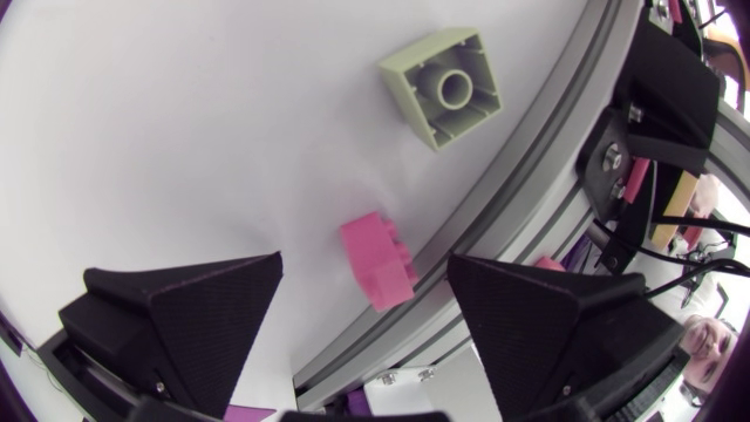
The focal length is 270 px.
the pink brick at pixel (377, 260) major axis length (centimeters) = 4
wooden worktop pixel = Can't see any wooden worktop.
